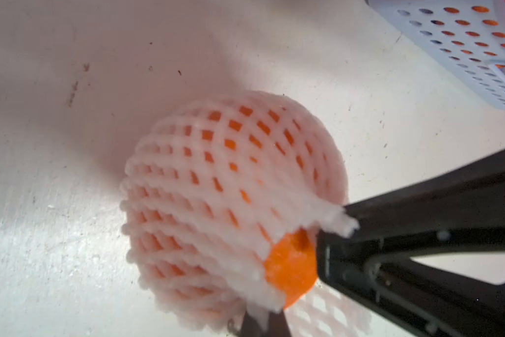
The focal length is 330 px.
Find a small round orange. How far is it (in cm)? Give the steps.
Location: (290, 266)
Edges: (271, 284), (315, 248)
Span in the image = sqrt((315 - 271)^2 + (284 - 248)^2) = 57 px
Physical span ≈ 1.7 cm
Distance = focal length * physical span / span in the image = 330 * 1.7 / 57 = 9.8 cm
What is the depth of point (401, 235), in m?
0.090
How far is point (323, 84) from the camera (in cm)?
20.7
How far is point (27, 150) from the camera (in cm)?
12.6
